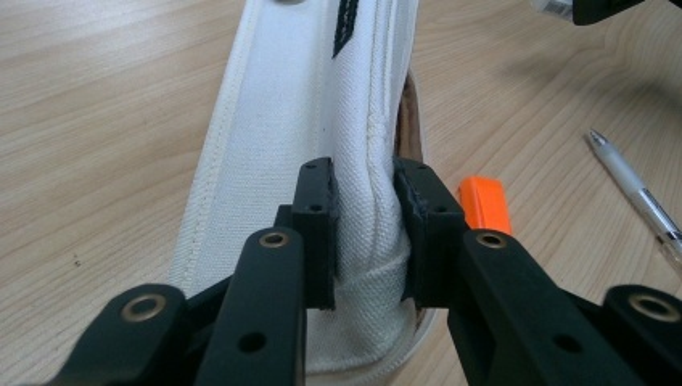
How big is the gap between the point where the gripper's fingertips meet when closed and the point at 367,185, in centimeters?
1.5

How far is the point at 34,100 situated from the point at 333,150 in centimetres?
17.6

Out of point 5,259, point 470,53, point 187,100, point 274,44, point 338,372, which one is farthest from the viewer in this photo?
point 470,53

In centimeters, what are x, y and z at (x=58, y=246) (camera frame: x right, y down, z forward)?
(-12.3, 2.3, 15.0)

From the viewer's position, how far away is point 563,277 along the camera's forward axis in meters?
0.197

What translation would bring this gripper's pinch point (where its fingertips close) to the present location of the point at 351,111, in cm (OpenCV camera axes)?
(-0.7, -2.7, -0.3)

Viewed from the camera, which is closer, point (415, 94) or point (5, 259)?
point (5, 259)

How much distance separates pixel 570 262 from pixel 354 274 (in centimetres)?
17.0

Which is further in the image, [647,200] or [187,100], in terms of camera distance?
[647,200]

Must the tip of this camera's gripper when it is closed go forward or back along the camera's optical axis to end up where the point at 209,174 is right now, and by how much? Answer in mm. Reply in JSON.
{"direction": "forward", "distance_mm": 65}

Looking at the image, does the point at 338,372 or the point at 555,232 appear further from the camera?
the point at 555,232

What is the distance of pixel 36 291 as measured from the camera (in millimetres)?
141

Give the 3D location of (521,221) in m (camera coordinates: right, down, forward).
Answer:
(0.109, 0.017, 0.210)

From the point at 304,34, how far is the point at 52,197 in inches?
6.64

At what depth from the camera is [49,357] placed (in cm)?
13.2

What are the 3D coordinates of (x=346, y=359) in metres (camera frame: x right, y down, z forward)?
(0.002, 0.051, 0.106)

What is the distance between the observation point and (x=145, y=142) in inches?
7.19

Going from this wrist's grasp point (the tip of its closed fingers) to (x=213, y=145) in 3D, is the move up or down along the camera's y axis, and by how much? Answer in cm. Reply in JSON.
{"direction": "up", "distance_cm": 2.7}

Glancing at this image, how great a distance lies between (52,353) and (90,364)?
0.120 meters

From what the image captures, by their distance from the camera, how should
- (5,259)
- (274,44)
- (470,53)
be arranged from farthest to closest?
(470,53) > (274,44) > (5,259)

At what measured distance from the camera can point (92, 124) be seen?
181mm

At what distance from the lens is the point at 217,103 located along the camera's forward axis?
7.80 inches

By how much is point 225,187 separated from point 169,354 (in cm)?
12.8

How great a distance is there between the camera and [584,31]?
0.338 metres

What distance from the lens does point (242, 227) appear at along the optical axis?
16.7 cm

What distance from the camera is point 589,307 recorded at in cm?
6.5

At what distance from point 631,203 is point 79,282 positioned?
1.060 feet
